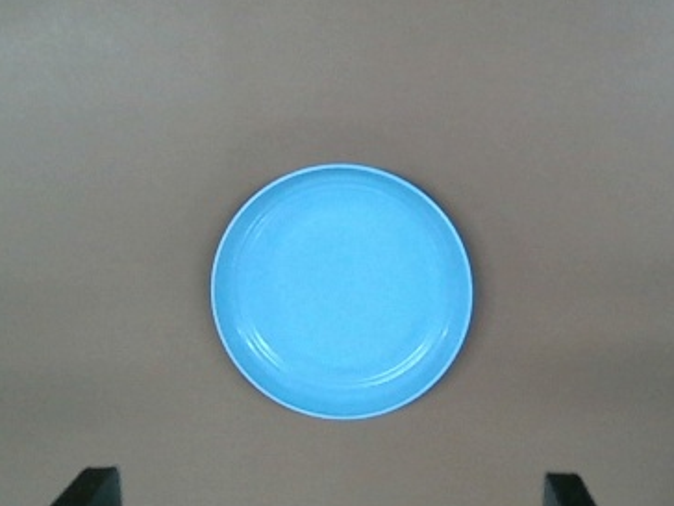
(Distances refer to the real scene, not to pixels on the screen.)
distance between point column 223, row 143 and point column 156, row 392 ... 21.2 cm.
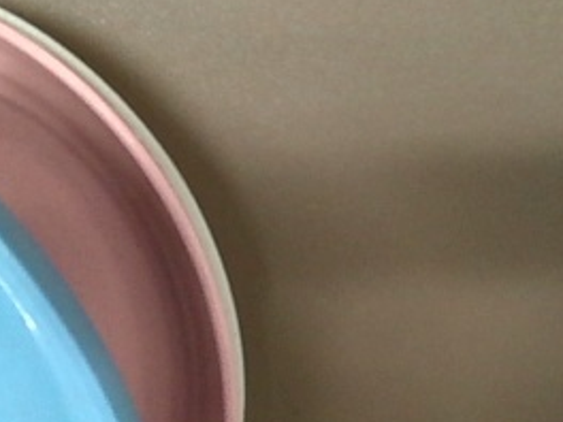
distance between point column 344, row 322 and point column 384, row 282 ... 1.5 cm.
